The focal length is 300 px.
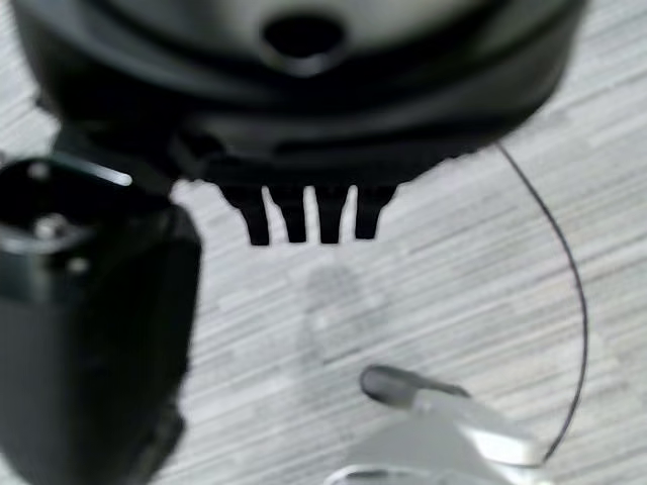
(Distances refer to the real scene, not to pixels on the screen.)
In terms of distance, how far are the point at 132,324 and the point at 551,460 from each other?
0.757 m

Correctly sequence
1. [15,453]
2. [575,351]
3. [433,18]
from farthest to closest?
[575,351] > [15,453] > [433,18]

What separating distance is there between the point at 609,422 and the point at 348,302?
0.505m

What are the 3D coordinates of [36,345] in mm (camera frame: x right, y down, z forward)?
(-71, 23, 75)

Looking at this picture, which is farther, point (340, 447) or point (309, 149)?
point (340, 447)

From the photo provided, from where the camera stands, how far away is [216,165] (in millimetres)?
73

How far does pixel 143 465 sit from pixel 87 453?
0.121ft

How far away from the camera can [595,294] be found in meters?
0.554

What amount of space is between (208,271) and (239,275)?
8.3cm

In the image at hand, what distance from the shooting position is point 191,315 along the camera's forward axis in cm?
9.9

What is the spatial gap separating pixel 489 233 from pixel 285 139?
2.085 ft

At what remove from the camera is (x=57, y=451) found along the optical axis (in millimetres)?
107

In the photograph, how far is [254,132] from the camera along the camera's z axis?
0.061 meters

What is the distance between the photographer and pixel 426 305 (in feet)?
1.995

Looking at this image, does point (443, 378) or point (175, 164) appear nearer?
point (175, 164)

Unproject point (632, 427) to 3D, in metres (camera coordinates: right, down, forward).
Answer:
(0.543, 0.307, 0.521)

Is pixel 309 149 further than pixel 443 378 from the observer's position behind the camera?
No

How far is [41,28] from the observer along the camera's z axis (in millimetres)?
46

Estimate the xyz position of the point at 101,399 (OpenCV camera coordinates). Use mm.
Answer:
(-74, 49, 101)

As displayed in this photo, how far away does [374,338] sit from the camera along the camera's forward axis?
622 millimetres

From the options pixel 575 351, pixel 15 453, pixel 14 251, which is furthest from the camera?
pixel 575 351

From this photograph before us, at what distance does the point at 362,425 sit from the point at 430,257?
1.190 ft

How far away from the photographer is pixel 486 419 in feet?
0.909
